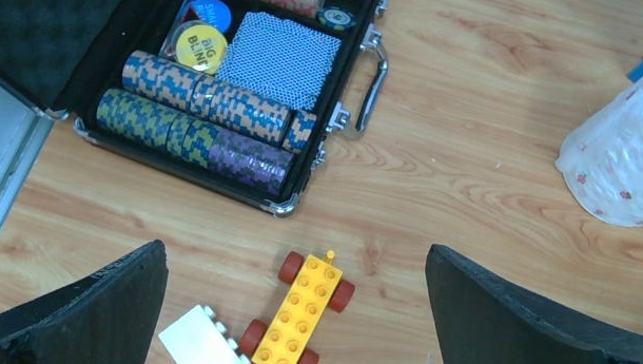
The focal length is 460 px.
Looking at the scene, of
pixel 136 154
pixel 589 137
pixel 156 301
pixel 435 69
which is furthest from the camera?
pixel 435 69

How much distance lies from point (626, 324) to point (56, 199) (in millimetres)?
521

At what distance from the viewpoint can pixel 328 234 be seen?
16.17 inches

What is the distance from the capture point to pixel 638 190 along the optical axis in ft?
1.261

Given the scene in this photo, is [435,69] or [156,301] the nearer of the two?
[156,301]

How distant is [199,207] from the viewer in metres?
0.407

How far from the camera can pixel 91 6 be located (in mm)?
402

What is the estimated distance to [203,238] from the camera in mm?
398

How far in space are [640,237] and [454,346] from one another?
41.2 cm

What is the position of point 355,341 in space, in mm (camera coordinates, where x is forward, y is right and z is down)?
(379, 28, 134)

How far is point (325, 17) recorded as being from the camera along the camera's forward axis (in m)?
0.466

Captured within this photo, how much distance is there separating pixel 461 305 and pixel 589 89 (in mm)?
468

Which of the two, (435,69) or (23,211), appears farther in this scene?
(435,69)

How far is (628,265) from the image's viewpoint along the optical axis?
16.88 inches

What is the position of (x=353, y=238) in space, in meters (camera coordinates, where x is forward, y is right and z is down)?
(0.411, 0.028, 0.052)

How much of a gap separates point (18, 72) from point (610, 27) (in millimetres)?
599

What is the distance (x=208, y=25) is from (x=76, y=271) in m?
0.259

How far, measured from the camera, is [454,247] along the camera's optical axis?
16.46 inches

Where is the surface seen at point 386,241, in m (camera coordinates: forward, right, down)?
(0.414, 0.058, 0.054)

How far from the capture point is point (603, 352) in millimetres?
70

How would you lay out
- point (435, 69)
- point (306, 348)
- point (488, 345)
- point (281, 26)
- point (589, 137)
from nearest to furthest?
point (488, 345) → point (306, 348) → point (589, 137) → point (281, 26) → point (435, 69)

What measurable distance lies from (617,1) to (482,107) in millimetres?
232
